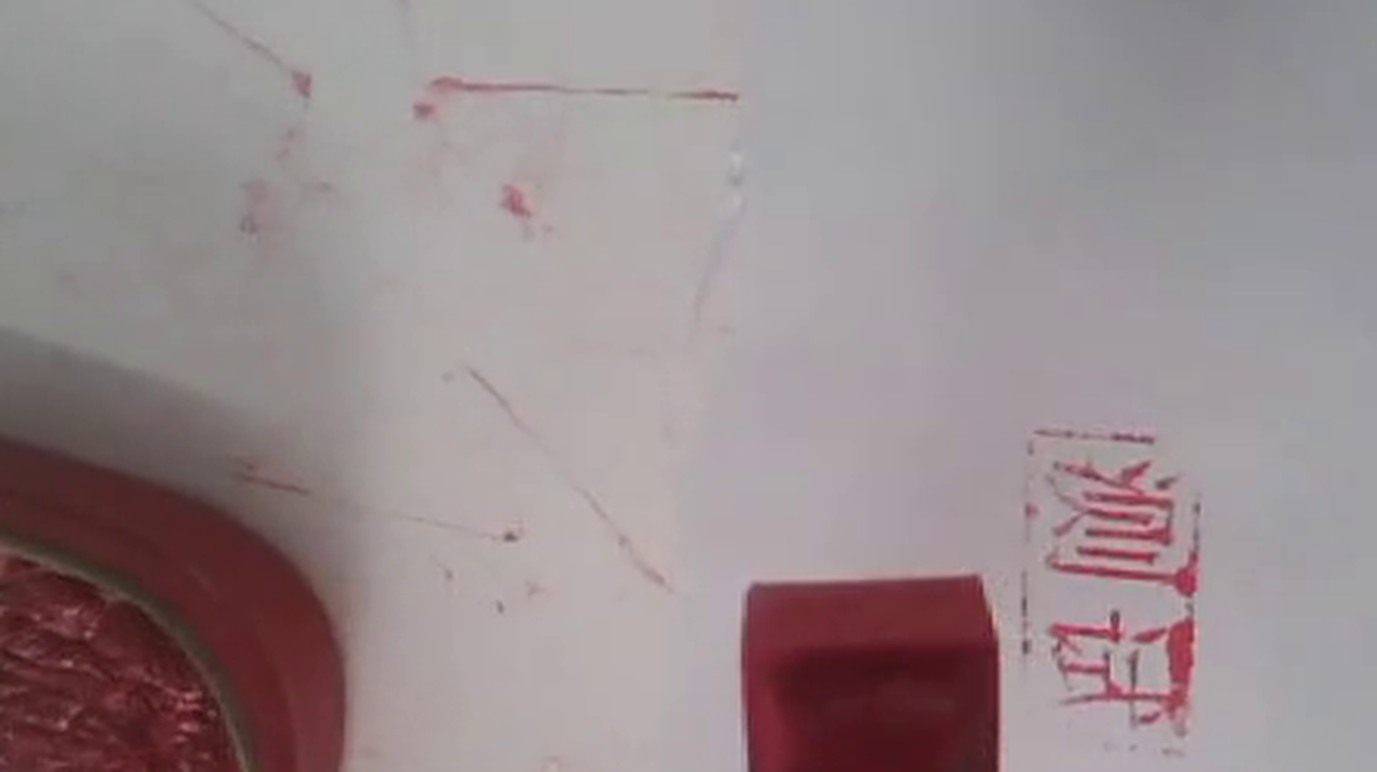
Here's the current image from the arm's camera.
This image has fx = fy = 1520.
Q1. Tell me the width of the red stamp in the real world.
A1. ~0.7 in

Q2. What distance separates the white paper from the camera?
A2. ~5.9 in

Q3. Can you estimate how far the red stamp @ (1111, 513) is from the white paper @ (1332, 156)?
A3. ~1.7 in

